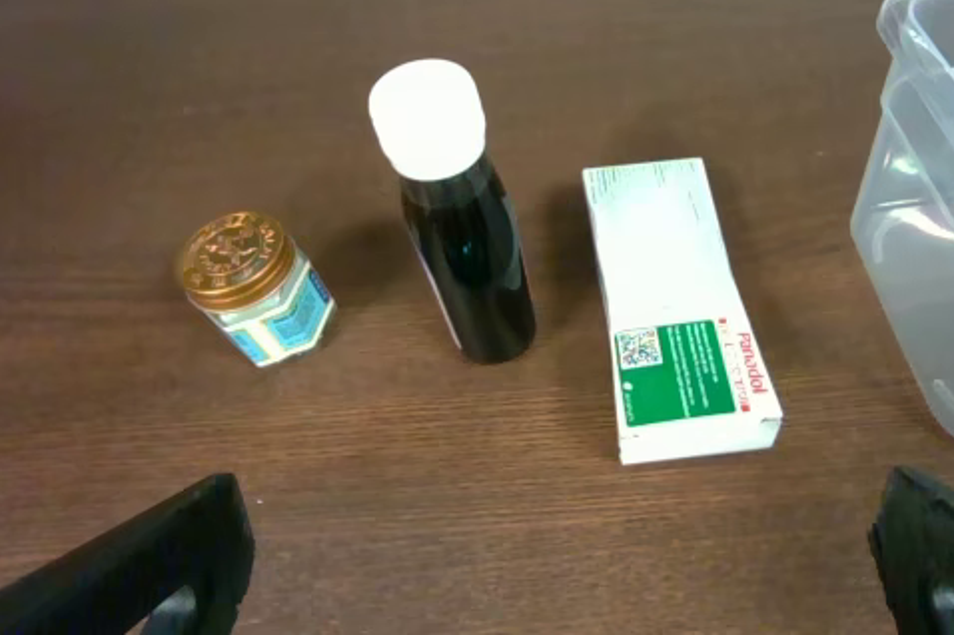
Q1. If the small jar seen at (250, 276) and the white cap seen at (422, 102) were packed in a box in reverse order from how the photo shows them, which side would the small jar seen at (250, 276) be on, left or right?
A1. right

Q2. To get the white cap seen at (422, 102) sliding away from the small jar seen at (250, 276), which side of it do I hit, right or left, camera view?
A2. left

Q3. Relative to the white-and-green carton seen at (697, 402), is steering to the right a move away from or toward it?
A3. toward

